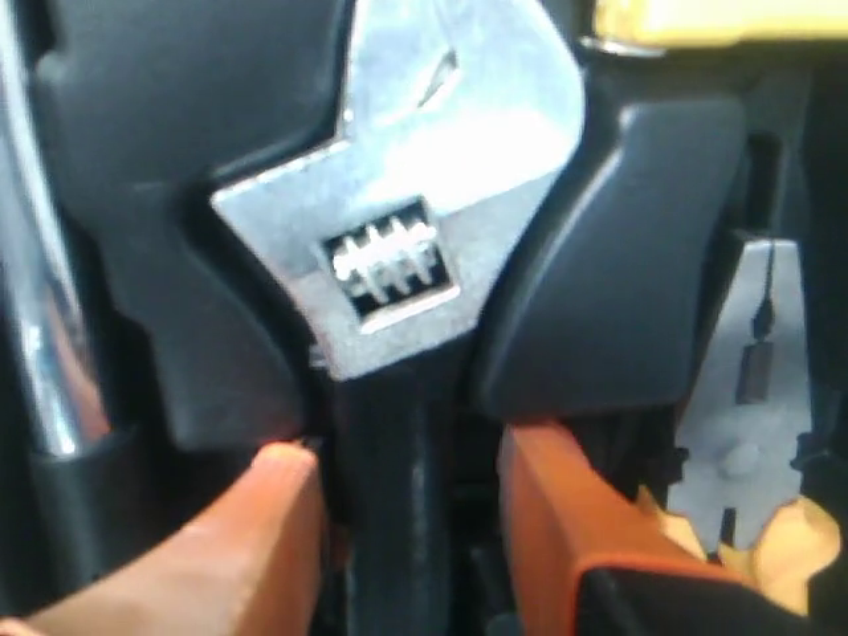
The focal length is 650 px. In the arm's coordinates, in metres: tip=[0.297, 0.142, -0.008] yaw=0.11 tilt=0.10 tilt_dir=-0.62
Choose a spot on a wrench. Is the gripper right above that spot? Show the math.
Wrench: pixel (398, 237)
Where the gripper would land: (419, 464)
Error right in the picture ≈ -0.005 m
Error up in the picture ≈ 0.050 m
Picture right, in the arm's axes = (cos(yaw), sin(yaw)) = (cos(0.11), sin(0.11)) = (0.994, 0.110)
Picture up, in the arm's axes = (-sin(yaw), cos(yaw)) = (-0.110, 0.994)
Move = error right × picture right + error up × picture up = -0.005 × (0.994, 0.110) + 0.050 × (-0.110, 0.994) = (-0.010, 0.049) m
Target = tip + move = (0.297, 0.142) + (-0.010, 0.049) = (0.287, 0.191) m
Distance to move = √((-0.010)² + 0.049²) = 0.050 m
Lined up (within 0.02 m)? 0.050 ≥ 0.02, so no
